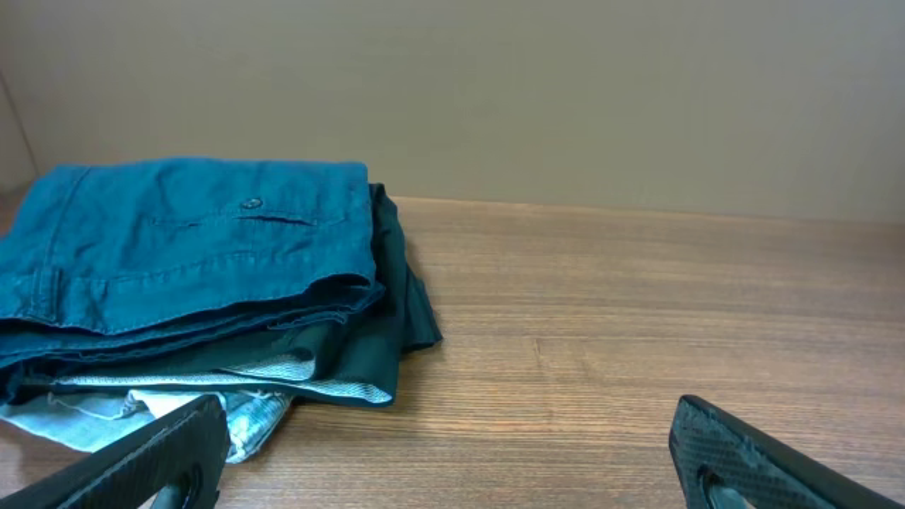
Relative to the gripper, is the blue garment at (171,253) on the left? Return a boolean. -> True
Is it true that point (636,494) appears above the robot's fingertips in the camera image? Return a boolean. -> False
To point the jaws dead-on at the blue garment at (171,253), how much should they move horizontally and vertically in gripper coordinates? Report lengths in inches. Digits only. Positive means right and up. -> (-7.3, -2.3)
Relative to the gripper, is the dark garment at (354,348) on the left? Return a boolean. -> True
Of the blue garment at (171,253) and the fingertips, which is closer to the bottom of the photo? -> The fingertips
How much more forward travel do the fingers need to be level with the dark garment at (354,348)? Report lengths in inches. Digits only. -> 6.3
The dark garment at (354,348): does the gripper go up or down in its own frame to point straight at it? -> down
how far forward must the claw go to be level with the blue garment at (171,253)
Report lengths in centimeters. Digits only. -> 19.8
